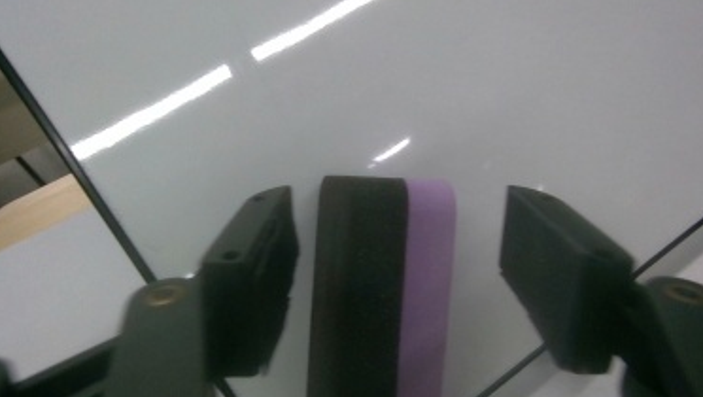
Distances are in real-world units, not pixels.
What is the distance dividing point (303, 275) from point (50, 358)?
20.4cm

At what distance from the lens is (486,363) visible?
0.535ft

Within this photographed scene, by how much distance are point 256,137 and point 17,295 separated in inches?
10.15

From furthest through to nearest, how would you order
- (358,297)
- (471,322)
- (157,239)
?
(471,322) > (157,239) > (358,297)

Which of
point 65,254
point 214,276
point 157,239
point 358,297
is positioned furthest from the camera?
point 65,254

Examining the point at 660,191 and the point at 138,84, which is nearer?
the point at 138,84

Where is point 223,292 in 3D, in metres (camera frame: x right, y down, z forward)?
(-0.021, 0.016, 0.070)

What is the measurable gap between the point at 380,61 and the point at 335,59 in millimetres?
17

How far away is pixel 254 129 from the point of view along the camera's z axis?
0.136 meters

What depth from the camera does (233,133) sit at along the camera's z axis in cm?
13.5

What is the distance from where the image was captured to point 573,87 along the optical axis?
16.6 cm

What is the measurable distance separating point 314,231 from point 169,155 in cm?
5.3

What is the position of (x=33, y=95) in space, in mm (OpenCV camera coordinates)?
(-93, -30, 120)

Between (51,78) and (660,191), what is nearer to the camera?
(51,78)

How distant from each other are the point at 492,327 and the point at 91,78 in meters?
0.165

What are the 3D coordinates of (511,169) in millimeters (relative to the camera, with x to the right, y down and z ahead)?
(63, -12, 161)

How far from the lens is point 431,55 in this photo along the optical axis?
5.92 inches

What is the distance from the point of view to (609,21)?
0.554 ft

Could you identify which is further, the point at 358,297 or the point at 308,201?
the point at 308,201

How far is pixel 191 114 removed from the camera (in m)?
0.131

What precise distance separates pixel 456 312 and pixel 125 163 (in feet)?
0.417

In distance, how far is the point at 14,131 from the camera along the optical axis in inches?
46.21

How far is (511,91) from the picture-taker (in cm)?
15.9
